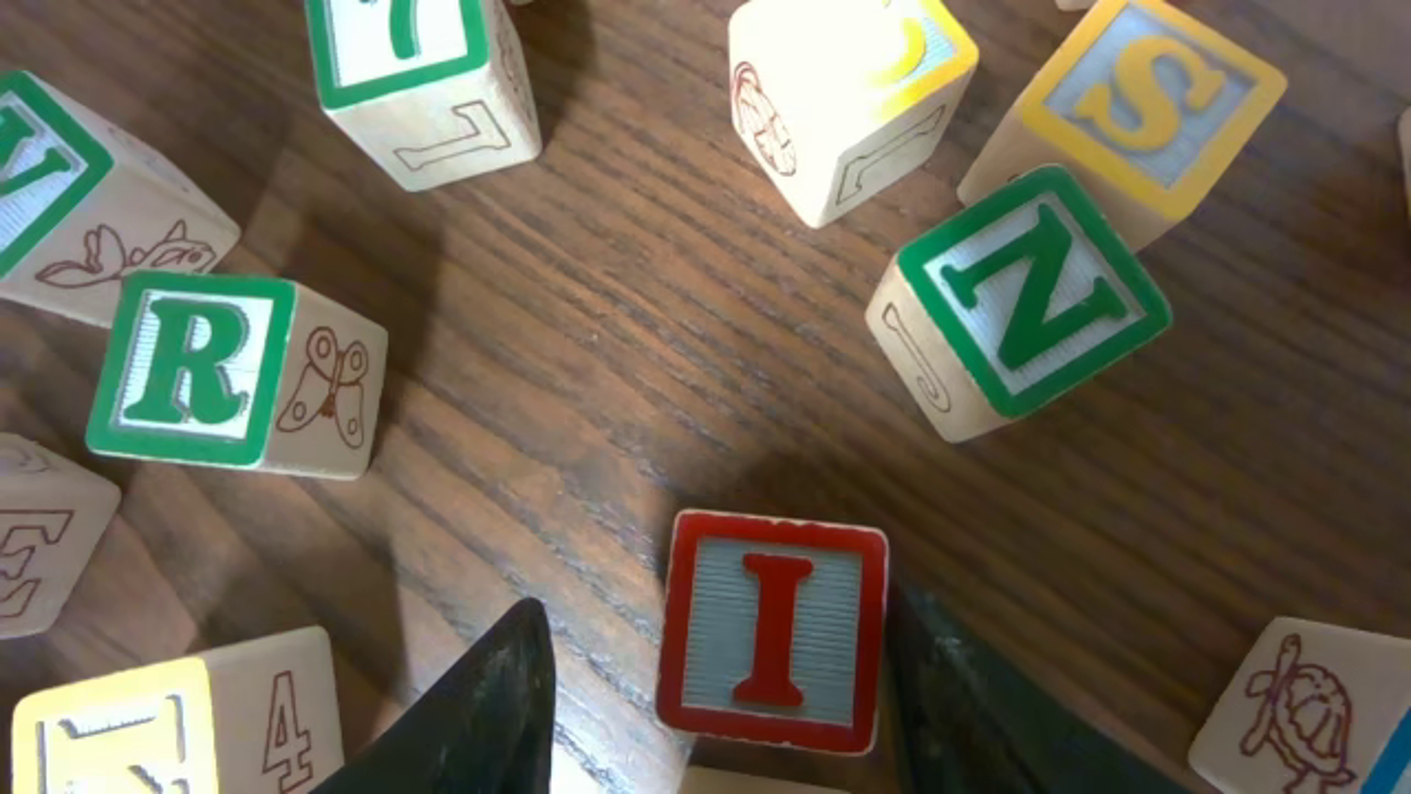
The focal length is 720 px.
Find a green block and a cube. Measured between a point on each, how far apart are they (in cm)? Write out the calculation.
Green block: at (1037, 290), depth ≈ 10.1 cm
Cube: at (777, 583), depth ≈ 9.7 cm
Gap across the image ≈ 5.5 cm
Depth gap = 10.1 - 9.7 = 0.4 cm
Distance = √(gap across the image² + depth gap²) = √(5.5² + 0.4²) = 5.5 cm
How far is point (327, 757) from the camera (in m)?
0.121
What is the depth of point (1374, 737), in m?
0.090
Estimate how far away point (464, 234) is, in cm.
14.3
